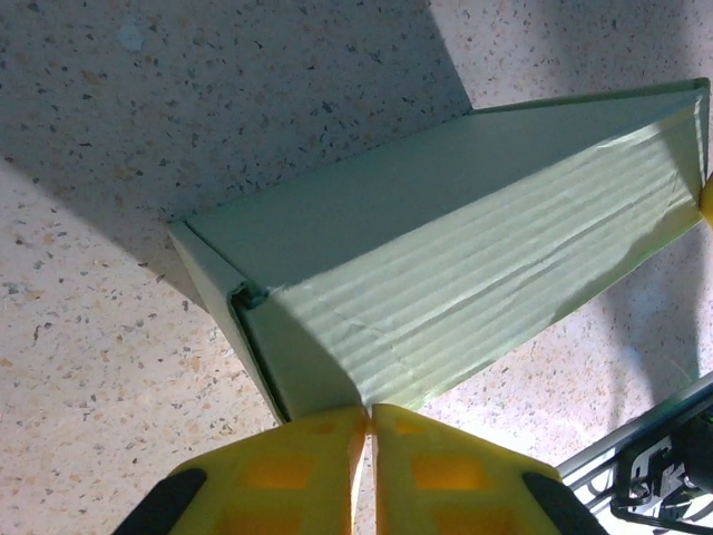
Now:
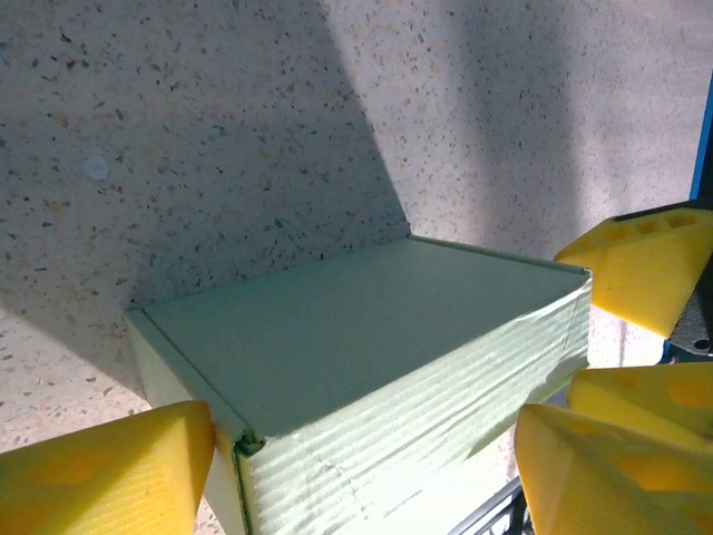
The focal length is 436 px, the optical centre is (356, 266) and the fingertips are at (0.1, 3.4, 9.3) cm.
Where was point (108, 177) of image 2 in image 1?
[143, 48]
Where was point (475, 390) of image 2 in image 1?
[549, 239]
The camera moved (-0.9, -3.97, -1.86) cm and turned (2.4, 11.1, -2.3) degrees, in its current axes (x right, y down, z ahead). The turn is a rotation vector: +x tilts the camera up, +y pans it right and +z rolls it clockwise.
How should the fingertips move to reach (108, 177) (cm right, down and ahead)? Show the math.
In image 1: (143, 48)
Lens distortion: small
Corrected for the turn = (143, 48) rotated by (-2.4, -11.1, 2.3) degrees = (42, 35)
Shift in y = 35 - 177 = -142 px
Pixels from centre = 35 - 266 = -231 px
Depth = (focal length × move down - pixels from centre × move ahead) / shift = (436 × (-3.97) - (-231) × (-1.86)) / (-142) = (-1730.92 - 429.66) / (-142) = -2160.58 / (-142) = 15.2 cm
Right of the camera ≈ -8.8 cm
Down from the camera ≈ -3.1 cm
Offset = (right, down, depth) - fingertips = (-8.8, -3.1, 15.2) - (0.1, 3.4, 9.3) = (-8.9, -6.5, 5.9) cm
Between the fingers? no
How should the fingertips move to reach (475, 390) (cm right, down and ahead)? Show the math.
In image 1: (549, 239)
Lens distortion: small
Corrected for the turn = (549, 239) rotated by (-2.4, -11.1, 2.3) degrees = (455, 264)
Shift in y = 264 - 390 = -126 px
Pixels from centre = 264 - 266 = -2 px
Depth = (focal length × move down - pixels from centre × move ahead) / shift = (436 × (-3.97) - (-2) × (-1.86)) / (-126) = (-1730.92 - 3.72) / (-126) = -1734.64 / (-126) = 13.8 cm
Right of the camera = (x - centre x) × depth / focal length = (475 - 356) × 13.8 / 436 = 3.8 cm
Down from the camera = (y - centre y) × depth / focal length = (390 - 266) × 13.8 / 436 = 3.9 cm
Offset = (right, down, depth) - fingertips = (3.8, 3.9, 13.8) - (0.1, 3.4, 9.3) = (3.7, 0.5, 4.5) cm
Between the fingers? no
